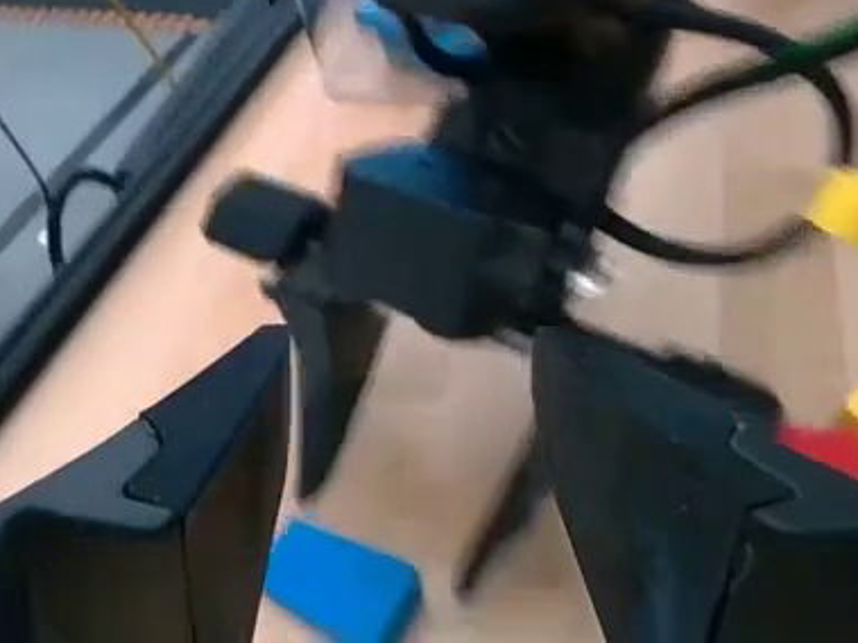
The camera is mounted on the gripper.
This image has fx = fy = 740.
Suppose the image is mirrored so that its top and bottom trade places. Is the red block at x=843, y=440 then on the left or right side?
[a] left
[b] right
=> [b] right
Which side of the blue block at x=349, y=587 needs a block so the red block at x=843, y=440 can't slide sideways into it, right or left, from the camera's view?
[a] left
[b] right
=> [b] right
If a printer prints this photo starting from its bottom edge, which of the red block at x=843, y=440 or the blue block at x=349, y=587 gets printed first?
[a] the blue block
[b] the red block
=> [a] the blue block
